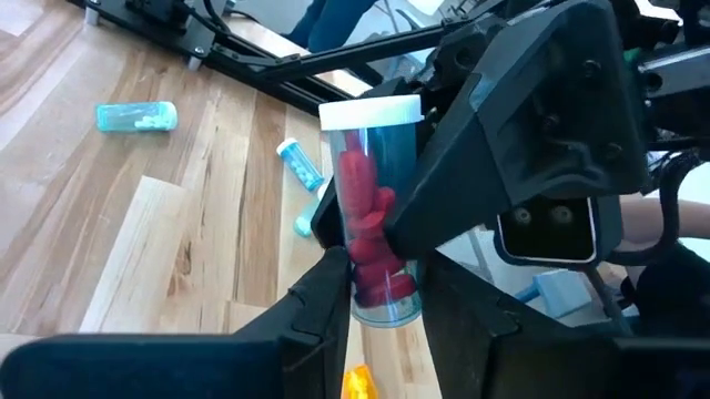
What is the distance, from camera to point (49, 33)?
1.128 ft

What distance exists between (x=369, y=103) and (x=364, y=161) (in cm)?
1.5

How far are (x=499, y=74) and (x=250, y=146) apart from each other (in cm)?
35.3

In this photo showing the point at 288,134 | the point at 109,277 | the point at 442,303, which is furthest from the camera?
the point at 288,134

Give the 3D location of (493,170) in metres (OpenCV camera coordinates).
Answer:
(0.038, -0.009, 0.101)

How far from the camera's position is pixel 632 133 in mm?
106

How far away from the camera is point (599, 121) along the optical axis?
0.359 ft

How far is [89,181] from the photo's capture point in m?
0.282

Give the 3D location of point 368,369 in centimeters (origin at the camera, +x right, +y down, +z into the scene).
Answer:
(1.0, 14.2, 30.5)

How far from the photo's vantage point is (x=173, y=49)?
1.374 feet

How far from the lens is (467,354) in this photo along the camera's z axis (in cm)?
7.1

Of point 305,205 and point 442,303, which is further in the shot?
point 305,205

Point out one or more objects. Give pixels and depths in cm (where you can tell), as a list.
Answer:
- white cap [371,111]: 9.3 cm
- clear bluish medicine bottle [371,211]

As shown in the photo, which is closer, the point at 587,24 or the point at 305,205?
the point at 587,24

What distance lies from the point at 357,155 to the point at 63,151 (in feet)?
0.994

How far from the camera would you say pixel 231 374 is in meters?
0.035

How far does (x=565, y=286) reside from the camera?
0.733m

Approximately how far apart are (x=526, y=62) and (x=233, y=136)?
358mm
